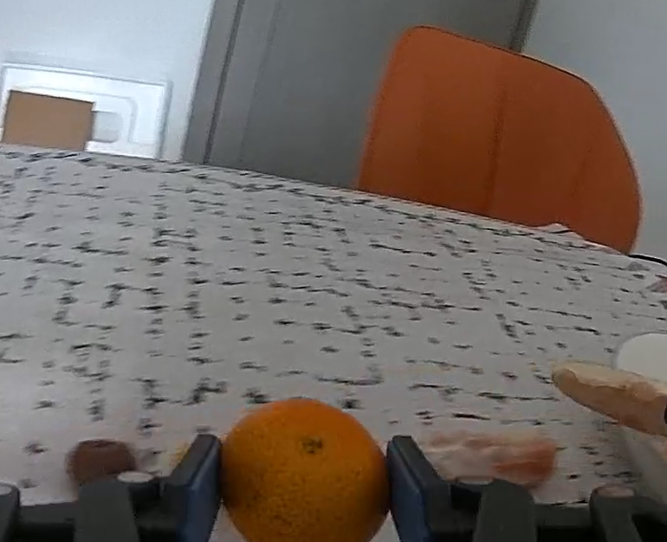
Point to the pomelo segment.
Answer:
(608, 390)

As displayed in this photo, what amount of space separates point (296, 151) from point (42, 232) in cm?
145.8

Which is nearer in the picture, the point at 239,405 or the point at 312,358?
the point at 239,405

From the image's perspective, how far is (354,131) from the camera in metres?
1.789

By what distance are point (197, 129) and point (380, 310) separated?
1.427 metres

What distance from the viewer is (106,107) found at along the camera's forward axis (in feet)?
5.223

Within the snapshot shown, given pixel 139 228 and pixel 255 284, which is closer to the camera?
pixel 255 284

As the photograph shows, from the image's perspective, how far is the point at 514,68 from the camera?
88.7cm

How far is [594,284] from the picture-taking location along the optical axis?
525 mm

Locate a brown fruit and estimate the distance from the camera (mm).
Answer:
[101,458], 202 mm

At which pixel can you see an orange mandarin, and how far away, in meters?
(305, 480), 0.125 meters

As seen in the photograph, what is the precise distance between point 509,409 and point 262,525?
0.754ft

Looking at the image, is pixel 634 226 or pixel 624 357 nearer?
pixel 624 357

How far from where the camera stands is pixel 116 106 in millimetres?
1595

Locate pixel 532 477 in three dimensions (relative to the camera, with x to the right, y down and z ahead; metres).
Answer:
(0.089, 0.091, 0.266)

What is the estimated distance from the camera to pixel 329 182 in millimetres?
1846

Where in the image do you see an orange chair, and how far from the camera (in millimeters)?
(495, 136), 879 millimeters

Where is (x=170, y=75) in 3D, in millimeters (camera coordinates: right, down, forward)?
(-428, -521, 1618)

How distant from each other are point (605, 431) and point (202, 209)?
30.3cm

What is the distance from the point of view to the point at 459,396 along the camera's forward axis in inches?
12.75

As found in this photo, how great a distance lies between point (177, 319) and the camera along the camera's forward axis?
31.5cm
